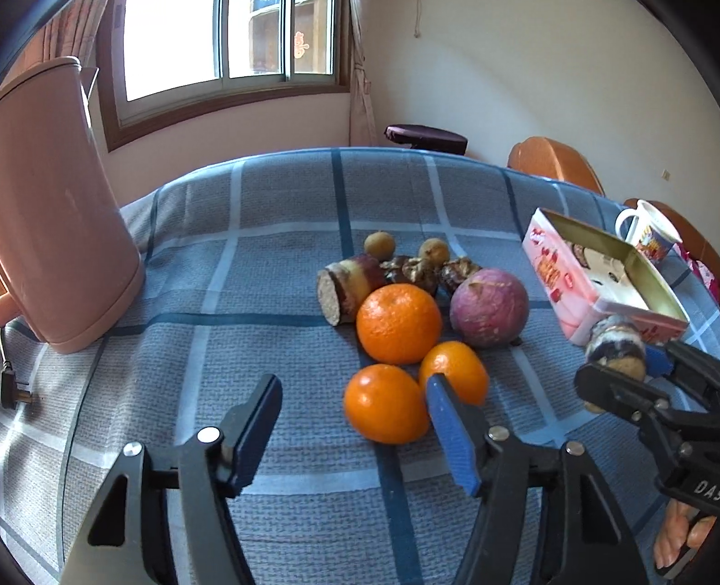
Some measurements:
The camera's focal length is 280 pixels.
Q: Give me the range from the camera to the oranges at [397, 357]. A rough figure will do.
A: Approx. 14 centimetres
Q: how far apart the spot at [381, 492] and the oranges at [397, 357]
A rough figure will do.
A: Approx. 7 centimetres
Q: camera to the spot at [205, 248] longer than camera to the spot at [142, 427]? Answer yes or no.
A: Yes
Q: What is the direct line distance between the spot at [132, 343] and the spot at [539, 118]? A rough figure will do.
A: Approx. 269 centimetres
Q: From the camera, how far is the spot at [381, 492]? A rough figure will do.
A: Approx. 10 centimetres
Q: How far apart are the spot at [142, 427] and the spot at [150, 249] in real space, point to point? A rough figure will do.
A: Approx. 20 centimetres
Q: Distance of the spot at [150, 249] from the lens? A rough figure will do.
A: Approx. 23 centimetres
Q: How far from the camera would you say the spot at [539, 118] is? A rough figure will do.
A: Approx. 164 centimetres
